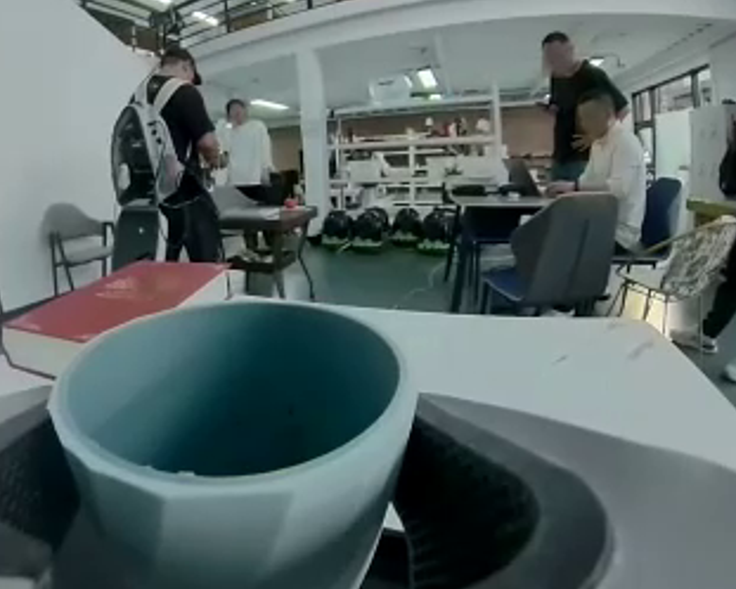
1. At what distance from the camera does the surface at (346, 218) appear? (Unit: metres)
3.473m.
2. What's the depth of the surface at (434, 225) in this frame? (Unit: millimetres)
3371mm.
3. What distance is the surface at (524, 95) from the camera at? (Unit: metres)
6.068m.
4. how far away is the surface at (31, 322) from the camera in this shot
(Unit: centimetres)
25.3cm.
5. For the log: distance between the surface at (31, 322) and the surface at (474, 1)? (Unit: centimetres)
417.1cm.
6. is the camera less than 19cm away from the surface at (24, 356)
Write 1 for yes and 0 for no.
0
